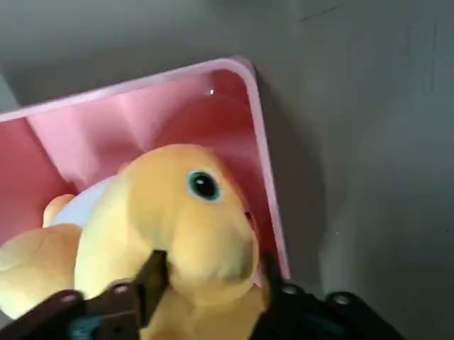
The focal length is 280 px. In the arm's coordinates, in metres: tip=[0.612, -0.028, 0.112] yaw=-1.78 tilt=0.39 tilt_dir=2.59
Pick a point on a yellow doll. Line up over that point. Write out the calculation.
Yellow doll: at (177, 212)
Going straight down, the gripper lands at: (213, 263)
Gap right in the picture: about -0.015 m
Gap up in the picture: about 0.041 m
Picture right, in the arm's axes = (cos(yaw), sin(yaw)) = (cos(-1.78), sin(-1.78)) = (-0.208, -0.978)
Picture up, in the arm's axes = (-sin(yaw), cos(yaw)) = (0.978, -0.208)
Move = gap right * picture right + gap up * picture up = -0.015 * (-0.208, -0.978) + 0.041 * (0.978, -0.208) = (0.043, 0.006) m
Goal = tip + move = (0.612, -0.028) + (0.043, 0.006) = (0.655, -0.022) m
Distance to move = sqrt(0.043^2 + 0.006^2) = 0.043 m
Lined up already (within 0.02 m)? 0.043 >= 0.02, so no
